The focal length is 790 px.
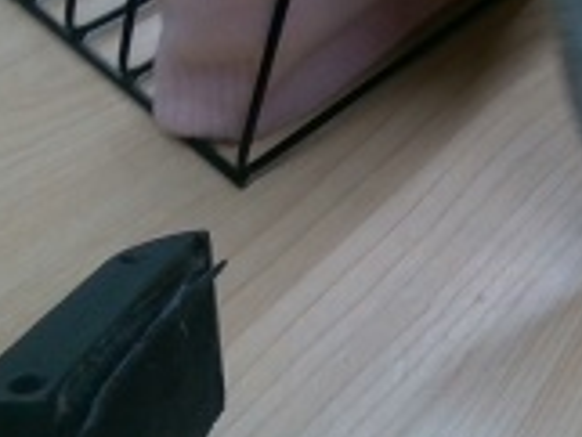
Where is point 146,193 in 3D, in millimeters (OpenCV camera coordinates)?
(-44, -8, 258)

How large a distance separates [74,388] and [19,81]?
24.5 cm

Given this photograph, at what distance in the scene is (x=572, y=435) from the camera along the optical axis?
19.6 centimetres

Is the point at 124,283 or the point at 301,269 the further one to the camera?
the point at 301,269

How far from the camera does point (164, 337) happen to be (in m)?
0.083

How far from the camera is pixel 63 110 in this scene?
0.284 metres

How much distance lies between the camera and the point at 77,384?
2.78 inches

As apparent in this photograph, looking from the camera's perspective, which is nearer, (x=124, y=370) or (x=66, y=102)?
(x=124, y=370)

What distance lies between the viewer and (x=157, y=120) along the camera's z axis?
267mm

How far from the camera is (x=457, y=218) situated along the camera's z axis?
0.241 metres

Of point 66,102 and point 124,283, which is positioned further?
point 66,102

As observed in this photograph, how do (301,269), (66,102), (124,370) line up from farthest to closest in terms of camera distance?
(66,102) → (301,269) → (124,370)

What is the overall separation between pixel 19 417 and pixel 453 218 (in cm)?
18.9

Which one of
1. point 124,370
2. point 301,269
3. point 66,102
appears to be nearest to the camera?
point 124,370

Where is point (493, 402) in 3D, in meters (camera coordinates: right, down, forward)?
(0.054, 0.050, 0.204)

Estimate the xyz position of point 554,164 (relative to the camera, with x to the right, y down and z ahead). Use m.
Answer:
(0.088, -0.018, 0.250)

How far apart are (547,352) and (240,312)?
0.288 ft

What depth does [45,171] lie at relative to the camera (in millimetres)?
268

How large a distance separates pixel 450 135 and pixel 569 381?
0.312 feet

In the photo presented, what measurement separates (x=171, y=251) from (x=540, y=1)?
0.253m

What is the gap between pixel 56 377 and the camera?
69 millimetres

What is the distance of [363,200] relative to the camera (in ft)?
0.817

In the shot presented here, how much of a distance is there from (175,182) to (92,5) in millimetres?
98
